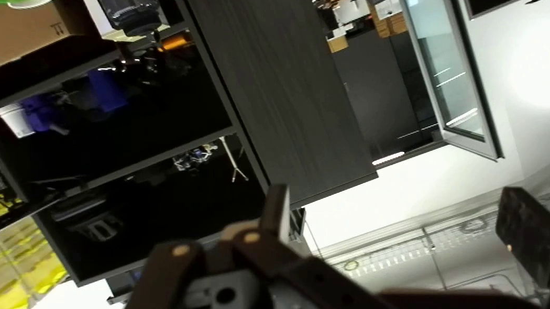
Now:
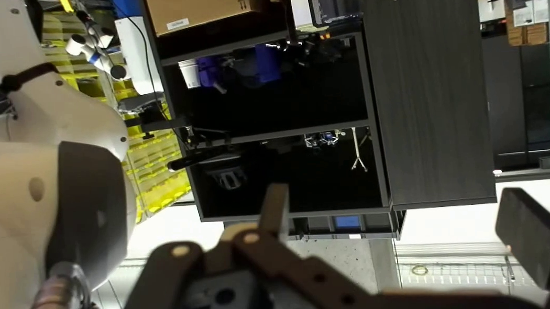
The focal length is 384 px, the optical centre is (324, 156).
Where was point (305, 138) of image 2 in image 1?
[174, 161]
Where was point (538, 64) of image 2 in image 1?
[407, 49]
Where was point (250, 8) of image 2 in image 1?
[68, 32]
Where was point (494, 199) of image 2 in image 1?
[376, 175]
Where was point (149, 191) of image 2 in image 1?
[32, 272]
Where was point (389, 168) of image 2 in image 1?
[268, 170]
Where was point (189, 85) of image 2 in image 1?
[19, 134]
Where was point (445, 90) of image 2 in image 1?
[301, 79]
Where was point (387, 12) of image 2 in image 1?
[221, 11]
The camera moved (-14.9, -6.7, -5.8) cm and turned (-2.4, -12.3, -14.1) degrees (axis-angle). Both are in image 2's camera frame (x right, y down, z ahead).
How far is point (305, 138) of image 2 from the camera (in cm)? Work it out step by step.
Match in image 1: (174, 161)
Lens distortion: small
Corrected for the turn = (174, 161) rotated by (2.4, 12.3, 14.1) degrees = (267, 120)
Parallax in x = 267 - 305 = -38 px
Pixels from centre = 267 - 324 = -57 px
Depth = (focal length × move right - pixels from centre × move ahead) / parallax = (384 × (-14.9) - (-57) × (-5.8)) / (-38) = (-5721.6 - 330.6) / (-38) = -6052.2 / (-38) = 159.3 cm
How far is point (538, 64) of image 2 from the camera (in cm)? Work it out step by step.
Match in image 1: (407, 49)
Lens distortion: small
Corrected for the turn = (407, 49) rotated by (2.4, 12.3, 14.1) degrees = (529, 59)
Parallax in x = 529 - 538 = -9 px, too small to triangulate
Estimated depth ≈ 398.3 cm
